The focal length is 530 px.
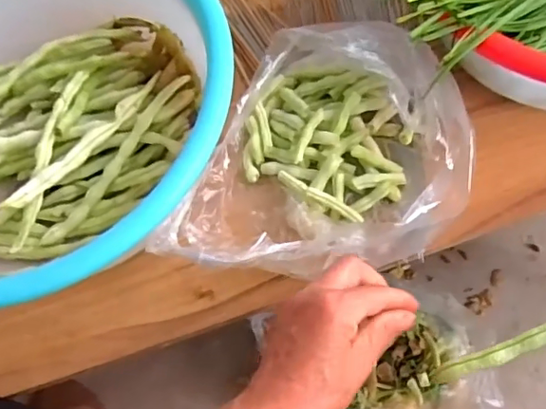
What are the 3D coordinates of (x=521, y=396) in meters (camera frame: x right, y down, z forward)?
(0.338, 0.260, 0.671)

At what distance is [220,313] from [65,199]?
19.3 centimetres

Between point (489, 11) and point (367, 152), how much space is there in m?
0.154

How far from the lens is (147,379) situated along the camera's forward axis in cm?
75.9

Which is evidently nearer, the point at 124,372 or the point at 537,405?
the point at 537,405

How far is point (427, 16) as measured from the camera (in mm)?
422

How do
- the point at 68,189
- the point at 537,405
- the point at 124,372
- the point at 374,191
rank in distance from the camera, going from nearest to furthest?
the point at 374,191, the point at 68,189, the point at 537,405, the point at 124,372

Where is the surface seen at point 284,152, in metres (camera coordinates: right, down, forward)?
(0.013, -0.049, 0.528)

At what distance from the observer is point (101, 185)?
1.713 feet

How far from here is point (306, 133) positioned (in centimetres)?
50.9

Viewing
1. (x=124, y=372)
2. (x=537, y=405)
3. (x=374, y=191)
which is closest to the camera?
(x=374, y=191)

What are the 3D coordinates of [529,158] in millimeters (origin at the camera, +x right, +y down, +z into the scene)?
(247, -44, 494)

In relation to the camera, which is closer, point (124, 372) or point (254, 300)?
point (254, 300)

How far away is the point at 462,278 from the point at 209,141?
18.71 inches

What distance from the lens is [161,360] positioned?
2.523 ft

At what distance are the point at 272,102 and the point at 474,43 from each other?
0.205m

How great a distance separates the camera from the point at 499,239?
768 mm

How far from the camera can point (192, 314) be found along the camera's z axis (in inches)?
19.36

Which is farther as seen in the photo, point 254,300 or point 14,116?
point 14,116

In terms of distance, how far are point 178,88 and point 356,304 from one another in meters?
0.312

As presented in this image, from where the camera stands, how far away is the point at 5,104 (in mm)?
587

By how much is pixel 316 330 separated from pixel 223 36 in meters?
0.270

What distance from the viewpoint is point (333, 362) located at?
31.1 cm
